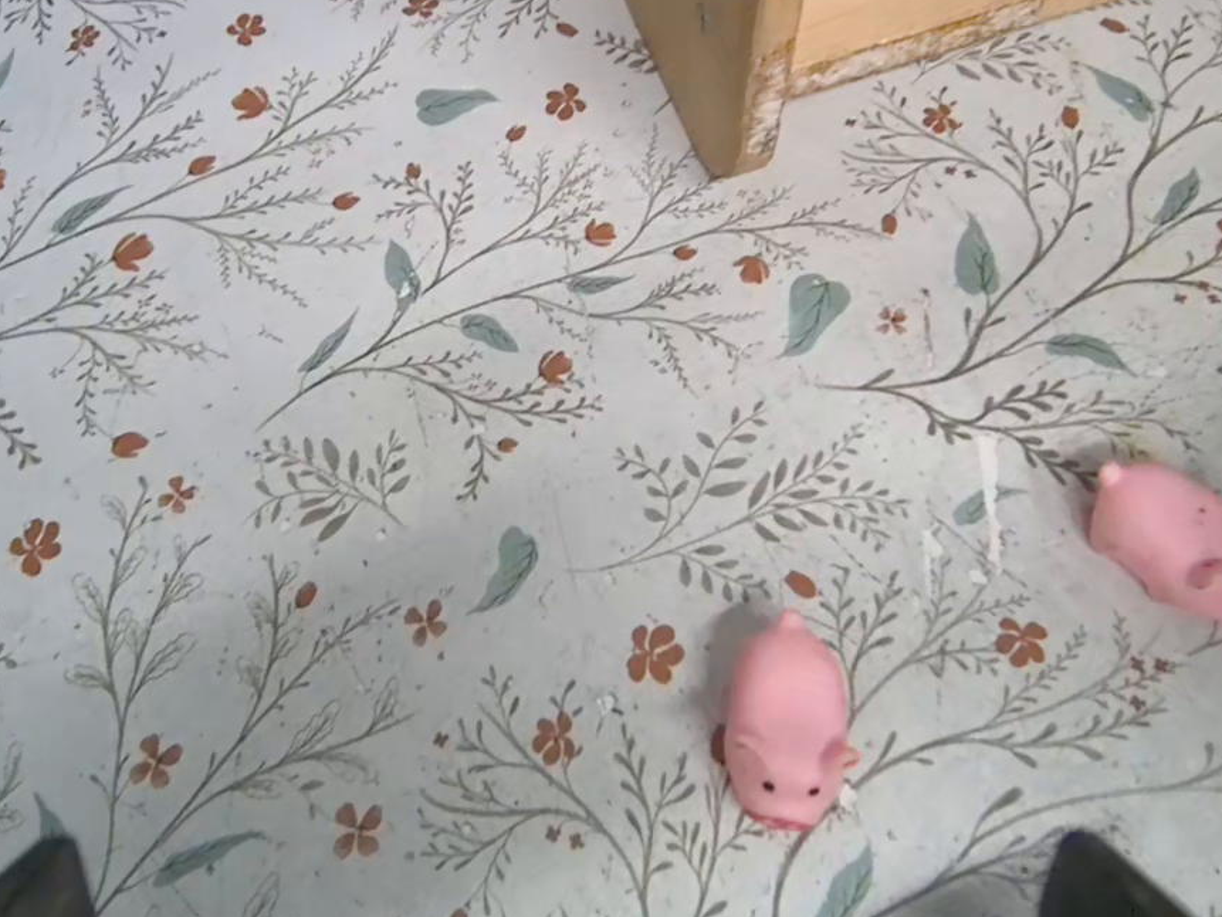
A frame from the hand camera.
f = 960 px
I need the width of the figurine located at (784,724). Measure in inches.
1.3 in
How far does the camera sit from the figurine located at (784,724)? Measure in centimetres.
24.4 cm
